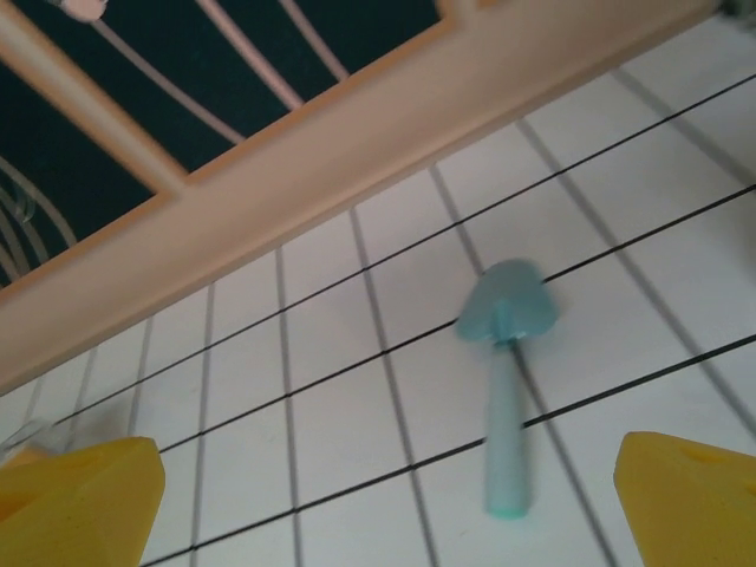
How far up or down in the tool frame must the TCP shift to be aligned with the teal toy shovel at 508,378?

12.0 cm down.

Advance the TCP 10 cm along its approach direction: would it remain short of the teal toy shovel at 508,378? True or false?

True.

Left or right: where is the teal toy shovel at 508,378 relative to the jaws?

Right.

